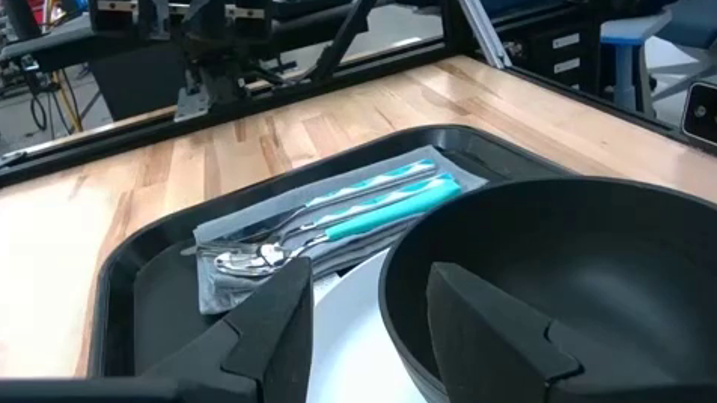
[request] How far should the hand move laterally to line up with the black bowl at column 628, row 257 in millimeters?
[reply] Right by 136 mm.
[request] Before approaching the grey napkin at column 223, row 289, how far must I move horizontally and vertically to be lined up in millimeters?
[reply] Left by 85 mm, then down by 129 mm.
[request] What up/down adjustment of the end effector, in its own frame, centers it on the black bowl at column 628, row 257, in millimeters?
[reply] Down by 54 mm.
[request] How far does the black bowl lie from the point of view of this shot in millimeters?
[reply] Approx. 234 mm.
